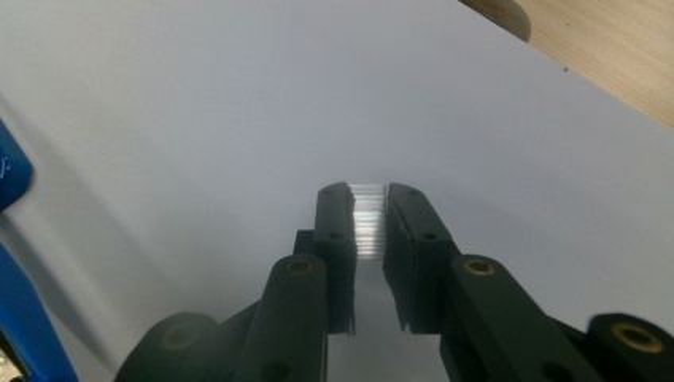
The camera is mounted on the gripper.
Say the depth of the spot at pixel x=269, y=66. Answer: 14.9 centimetres
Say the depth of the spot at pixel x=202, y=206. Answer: 12.9 centimetres
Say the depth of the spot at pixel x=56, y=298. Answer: 11.9 centimetres
